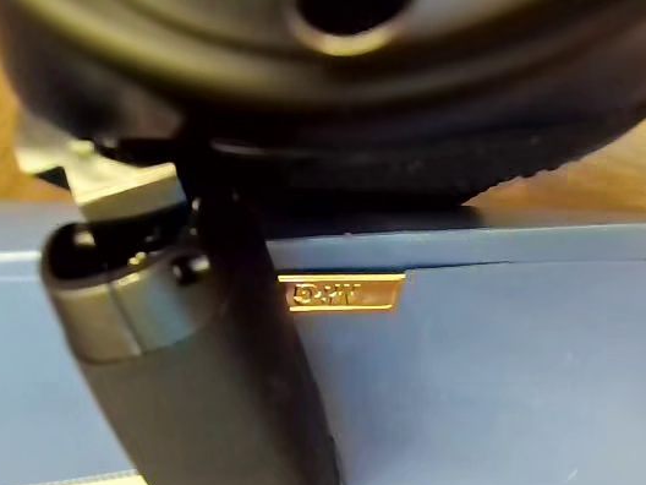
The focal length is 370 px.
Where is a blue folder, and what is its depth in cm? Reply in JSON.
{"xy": [490, 408], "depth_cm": 12.4}
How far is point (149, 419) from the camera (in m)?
0.08
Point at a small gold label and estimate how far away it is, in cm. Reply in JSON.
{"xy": [341, 293], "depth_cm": 8.1}
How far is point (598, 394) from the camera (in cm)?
12.1
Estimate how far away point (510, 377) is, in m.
0.12
